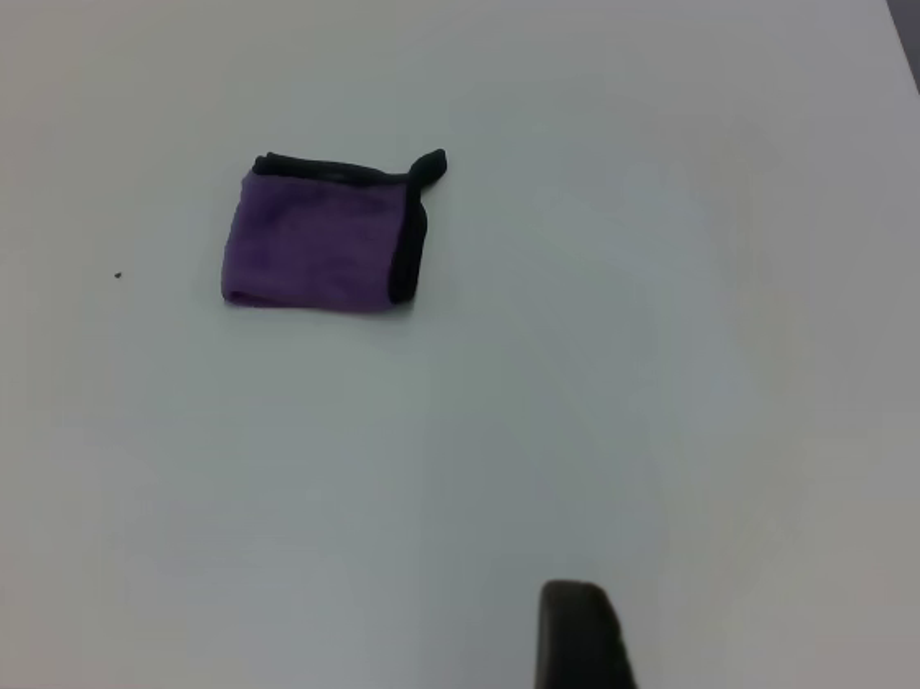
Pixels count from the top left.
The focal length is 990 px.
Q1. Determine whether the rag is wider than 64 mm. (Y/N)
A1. Y.

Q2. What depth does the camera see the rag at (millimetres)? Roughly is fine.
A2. Roughly 576 mm.

